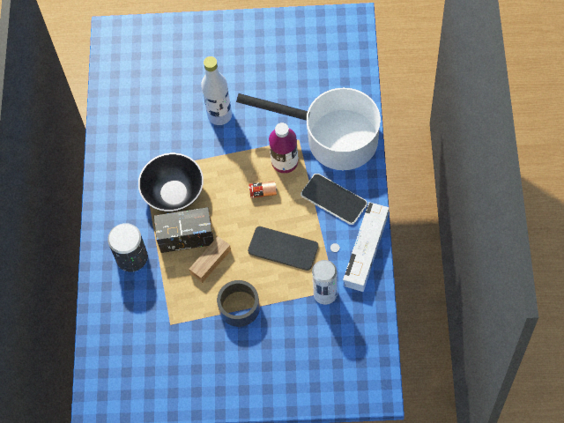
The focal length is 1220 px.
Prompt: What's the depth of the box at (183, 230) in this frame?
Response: 2.72 metres

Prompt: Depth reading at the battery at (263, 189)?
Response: 2.81 metres

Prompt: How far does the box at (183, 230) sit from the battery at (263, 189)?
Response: 0.22 metres

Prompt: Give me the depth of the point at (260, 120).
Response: 2.92 metres

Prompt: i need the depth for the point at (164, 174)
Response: 2.86 metres

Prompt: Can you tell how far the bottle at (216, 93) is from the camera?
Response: 2.80 metres

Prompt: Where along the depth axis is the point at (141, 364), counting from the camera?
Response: 2.67 metres

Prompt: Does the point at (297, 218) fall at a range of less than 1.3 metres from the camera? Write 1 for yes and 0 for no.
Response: 0

